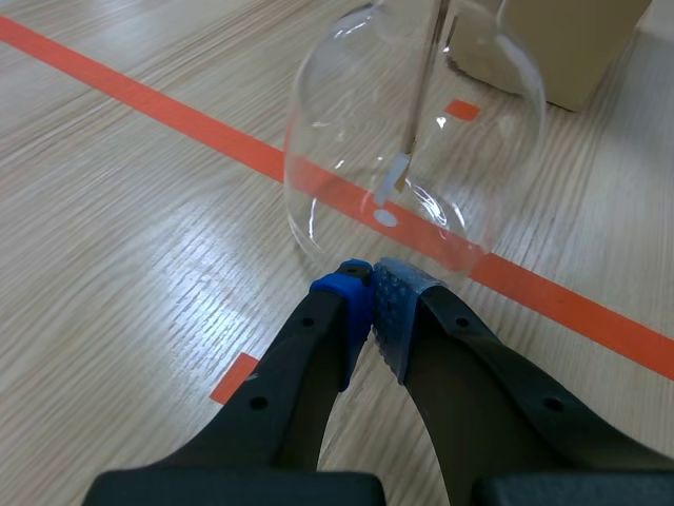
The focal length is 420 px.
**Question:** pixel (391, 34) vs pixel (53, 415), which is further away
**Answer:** Of the two, pixel (391, 34) and pixel (53, 415), the farther is pixel (391, 34).

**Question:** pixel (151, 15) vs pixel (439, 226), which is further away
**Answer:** Of the two, pixel (151, 15) and pixel (439, 226), the farther is pixel (151, 15).

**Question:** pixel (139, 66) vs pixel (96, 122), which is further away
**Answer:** Of the two, pixel (139, 66) and pixel (96, 122), the farther is pixel (139, 66).

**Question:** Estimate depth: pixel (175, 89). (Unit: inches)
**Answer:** Measured from the camera, pixel (175, 89) is 9.8 in away.

